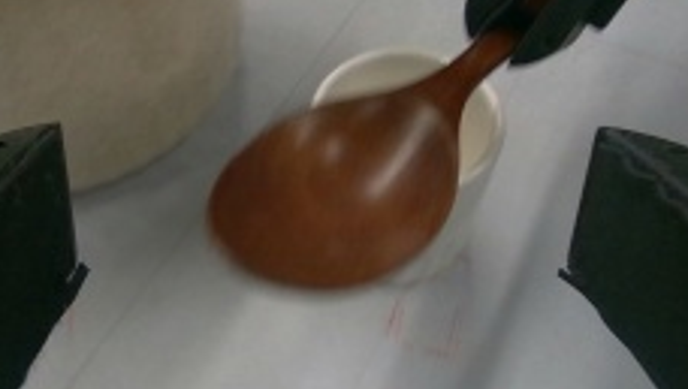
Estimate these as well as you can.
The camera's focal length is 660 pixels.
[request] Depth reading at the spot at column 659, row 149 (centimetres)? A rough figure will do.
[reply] roughly 9 centimeters
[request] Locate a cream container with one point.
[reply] column 16, row 10
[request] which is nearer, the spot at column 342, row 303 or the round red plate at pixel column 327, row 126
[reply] not found
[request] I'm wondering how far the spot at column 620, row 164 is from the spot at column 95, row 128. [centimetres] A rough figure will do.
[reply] roughly 19 centimeters
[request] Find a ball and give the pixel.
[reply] not in view
